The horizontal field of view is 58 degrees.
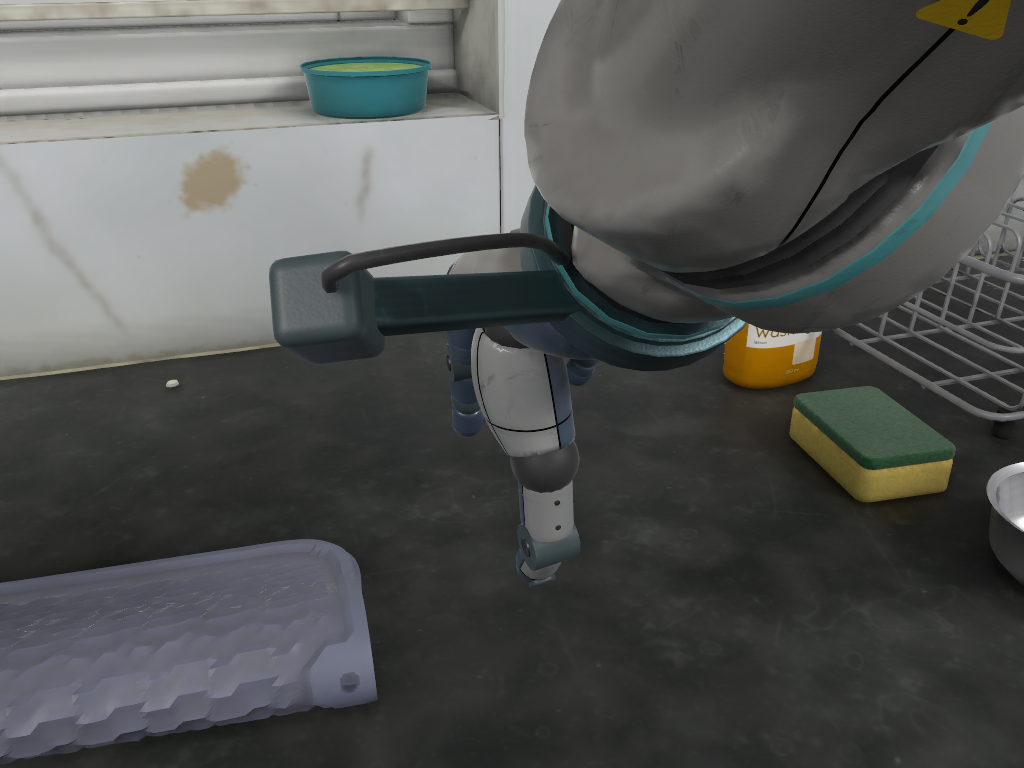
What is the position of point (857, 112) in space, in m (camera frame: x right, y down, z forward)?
(0.050, -0.039, 0.133)

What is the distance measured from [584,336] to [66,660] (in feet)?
0.96

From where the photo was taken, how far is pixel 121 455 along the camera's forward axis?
63.2 centimetres

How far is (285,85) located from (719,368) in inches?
18.25

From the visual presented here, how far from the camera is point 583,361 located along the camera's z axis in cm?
38.8

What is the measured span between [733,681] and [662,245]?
1.093 feet

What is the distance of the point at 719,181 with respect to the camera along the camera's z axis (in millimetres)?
140

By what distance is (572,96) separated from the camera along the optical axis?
0.570 feet

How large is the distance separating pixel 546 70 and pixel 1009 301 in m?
0.85

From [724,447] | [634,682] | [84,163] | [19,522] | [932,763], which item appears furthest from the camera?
[84,163]

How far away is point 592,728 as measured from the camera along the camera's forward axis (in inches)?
16.17

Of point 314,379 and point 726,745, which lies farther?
point 314,379

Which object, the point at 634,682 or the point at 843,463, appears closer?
the point at 634,682

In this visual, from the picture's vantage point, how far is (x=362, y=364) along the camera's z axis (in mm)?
766

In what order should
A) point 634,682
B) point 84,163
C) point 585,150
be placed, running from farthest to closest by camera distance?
1. point 84,163
2. point 634,682
3. point 585,150

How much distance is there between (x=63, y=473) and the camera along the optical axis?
611 mm

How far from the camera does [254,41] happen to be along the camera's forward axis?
82.7cm

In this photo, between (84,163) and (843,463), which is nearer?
(843,463)

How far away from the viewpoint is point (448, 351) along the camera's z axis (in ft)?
1.21

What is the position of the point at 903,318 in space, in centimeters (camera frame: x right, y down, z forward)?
(36.2, -6.1, 85.3)

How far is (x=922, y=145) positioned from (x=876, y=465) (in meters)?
0.46

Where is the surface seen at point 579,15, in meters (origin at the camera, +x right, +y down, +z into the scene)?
(0.013, -0.072, 0.182)

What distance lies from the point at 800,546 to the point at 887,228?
410 millimetres
